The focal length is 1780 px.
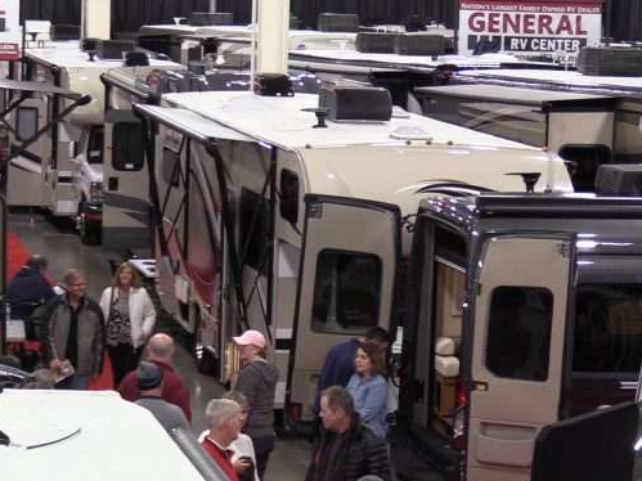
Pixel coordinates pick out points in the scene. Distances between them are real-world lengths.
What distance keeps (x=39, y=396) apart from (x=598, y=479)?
85.2 inches

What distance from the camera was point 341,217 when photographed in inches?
483

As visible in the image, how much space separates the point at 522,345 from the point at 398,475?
55.8 inches

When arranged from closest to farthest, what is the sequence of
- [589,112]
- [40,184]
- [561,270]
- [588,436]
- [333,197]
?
[588,436], [561,270], [333,197], [589,112], [40,184]

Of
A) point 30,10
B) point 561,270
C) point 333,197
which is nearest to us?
point 561,270

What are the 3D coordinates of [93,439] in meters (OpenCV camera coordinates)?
(-0.42, 0.37, 3.33)

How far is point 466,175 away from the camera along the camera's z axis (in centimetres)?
1260

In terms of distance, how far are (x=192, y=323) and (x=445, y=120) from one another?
399 cm

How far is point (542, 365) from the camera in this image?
10390mm

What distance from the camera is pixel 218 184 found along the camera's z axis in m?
15.1

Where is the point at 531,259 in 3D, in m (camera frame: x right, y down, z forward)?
(1.22, 0.11, 10.24)

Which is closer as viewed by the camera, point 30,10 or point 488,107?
point 488,107

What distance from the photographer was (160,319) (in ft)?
58.7

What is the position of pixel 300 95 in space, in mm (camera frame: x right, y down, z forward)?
(-204, -1439, 17702)

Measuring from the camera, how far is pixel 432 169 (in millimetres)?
12665

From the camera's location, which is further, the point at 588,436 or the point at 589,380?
the point at 589,380

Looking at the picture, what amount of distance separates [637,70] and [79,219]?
7.66 meters

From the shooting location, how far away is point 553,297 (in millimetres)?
10319

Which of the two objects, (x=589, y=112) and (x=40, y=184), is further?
(x=40, y=184)

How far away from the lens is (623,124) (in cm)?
1692

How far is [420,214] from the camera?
37.6 ft

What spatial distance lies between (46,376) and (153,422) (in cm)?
692

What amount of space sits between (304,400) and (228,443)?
3.42m
